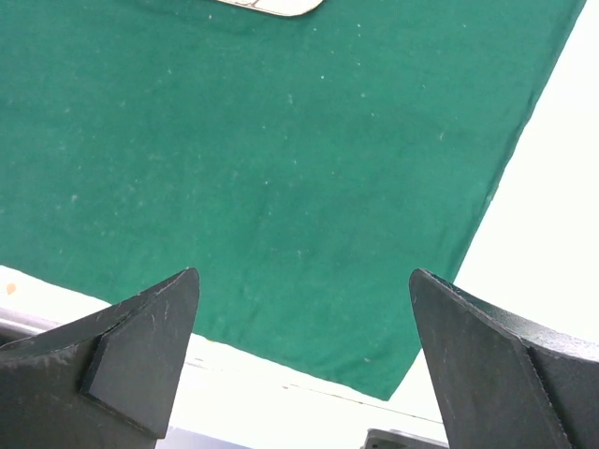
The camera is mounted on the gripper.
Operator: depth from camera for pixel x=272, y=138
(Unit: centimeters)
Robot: 31.9 centimeters.
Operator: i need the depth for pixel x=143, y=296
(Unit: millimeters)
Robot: 108 millimeters.
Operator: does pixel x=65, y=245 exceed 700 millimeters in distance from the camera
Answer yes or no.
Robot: No.
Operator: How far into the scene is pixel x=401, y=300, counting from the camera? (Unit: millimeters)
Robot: 351 millimeters.
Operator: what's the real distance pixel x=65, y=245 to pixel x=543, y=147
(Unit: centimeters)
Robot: 46.9 centimeters.
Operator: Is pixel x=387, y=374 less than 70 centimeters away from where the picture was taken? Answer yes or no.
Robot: Yes.
